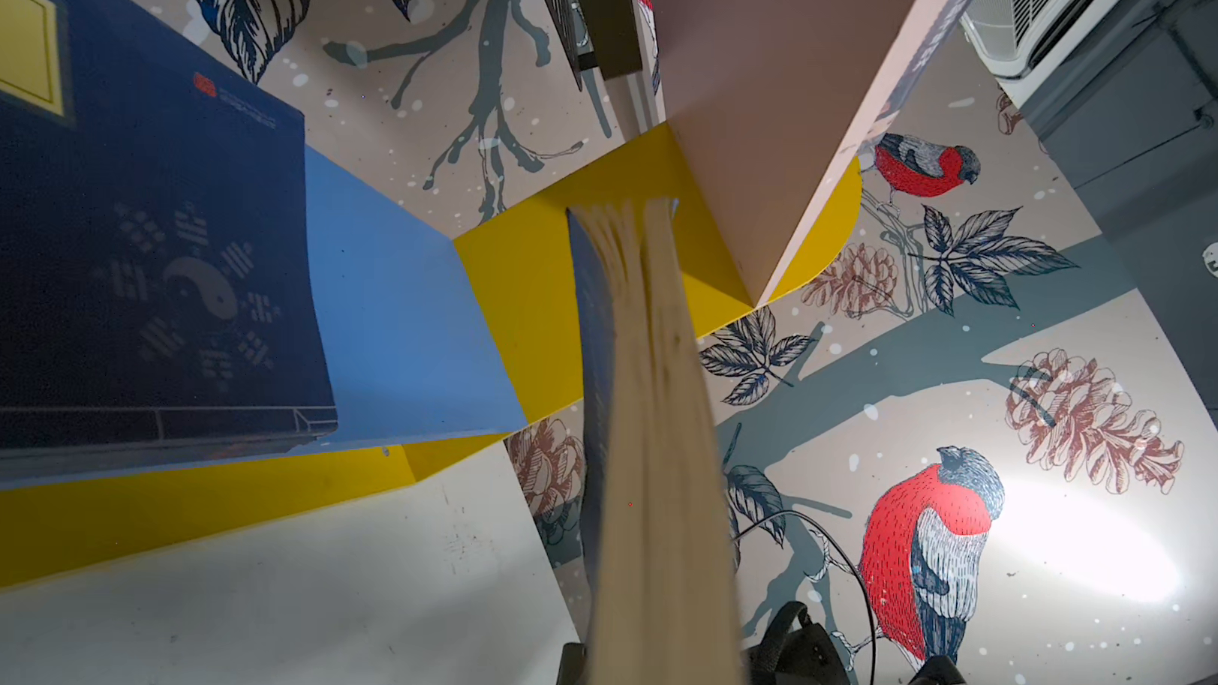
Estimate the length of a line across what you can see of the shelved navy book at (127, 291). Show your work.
Real size ≈ 13.2 cm
Endpoints: (127, 0), (127, 467)
Size in the image = 467 - 0 = 467 px
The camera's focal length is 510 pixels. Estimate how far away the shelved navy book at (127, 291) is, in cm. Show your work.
Depth = focal length · real size / size in the image = 510 · 13.2 / 467 = 14.4 cm
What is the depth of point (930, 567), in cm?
74.4
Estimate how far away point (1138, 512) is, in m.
0.704
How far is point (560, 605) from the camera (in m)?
0.752
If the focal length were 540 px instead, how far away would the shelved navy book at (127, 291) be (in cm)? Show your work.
Depth = focal length · real size / size in the image = 540 · 13.2 / 467 = 15.3 cm
